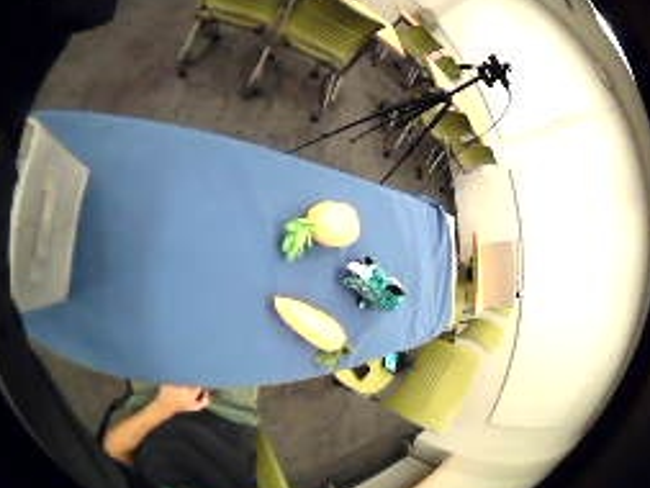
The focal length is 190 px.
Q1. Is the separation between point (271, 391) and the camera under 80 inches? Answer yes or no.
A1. yes

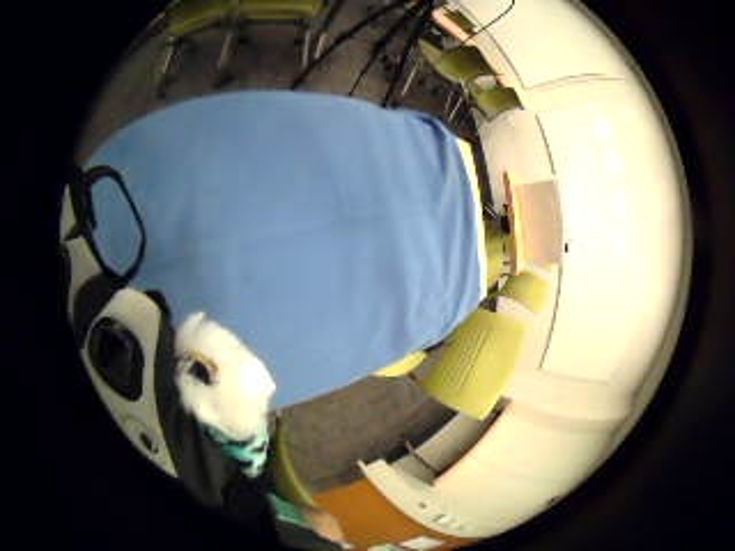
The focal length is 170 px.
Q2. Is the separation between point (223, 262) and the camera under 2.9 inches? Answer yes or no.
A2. no

